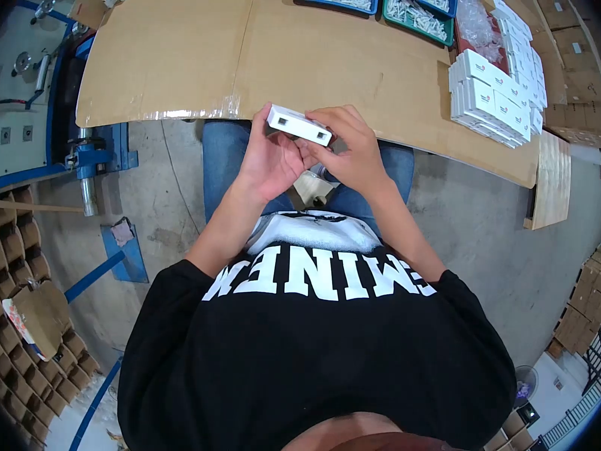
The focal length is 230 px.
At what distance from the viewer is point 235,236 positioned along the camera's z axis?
342mm

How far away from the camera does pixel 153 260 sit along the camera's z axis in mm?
1341

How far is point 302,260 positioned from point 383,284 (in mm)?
103

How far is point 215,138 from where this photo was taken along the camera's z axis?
518 millimetres

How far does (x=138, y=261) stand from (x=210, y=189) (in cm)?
127.7

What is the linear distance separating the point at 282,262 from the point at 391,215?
18.9 centimetres

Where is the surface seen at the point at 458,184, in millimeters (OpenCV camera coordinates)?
(1064, -269, 1271)

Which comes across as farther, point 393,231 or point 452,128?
point 452,128

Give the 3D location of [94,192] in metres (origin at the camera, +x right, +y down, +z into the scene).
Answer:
(-1.238, -0.184, 0.963)

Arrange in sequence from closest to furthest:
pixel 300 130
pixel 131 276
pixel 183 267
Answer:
pixel 300 130, pixel 183 267, pixel 131 276

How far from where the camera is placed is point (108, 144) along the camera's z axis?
39.74 inches

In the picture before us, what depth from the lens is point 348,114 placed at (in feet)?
0.976

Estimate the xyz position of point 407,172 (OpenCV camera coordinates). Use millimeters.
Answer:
(303, -149, 592)

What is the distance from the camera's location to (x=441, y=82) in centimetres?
47.5

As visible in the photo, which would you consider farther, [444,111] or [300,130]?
[444,111]

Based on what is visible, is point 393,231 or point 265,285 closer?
point 265,285

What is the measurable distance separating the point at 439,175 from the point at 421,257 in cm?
119.6

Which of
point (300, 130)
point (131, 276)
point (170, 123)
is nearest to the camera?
point (300, 130)

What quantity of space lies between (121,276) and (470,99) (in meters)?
2.126

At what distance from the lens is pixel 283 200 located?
0.545 meters

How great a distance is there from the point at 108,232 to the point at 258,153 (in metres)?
1.637

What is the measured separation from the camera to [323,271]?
27.5cm

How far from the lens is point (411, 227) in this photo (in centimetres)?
35.1
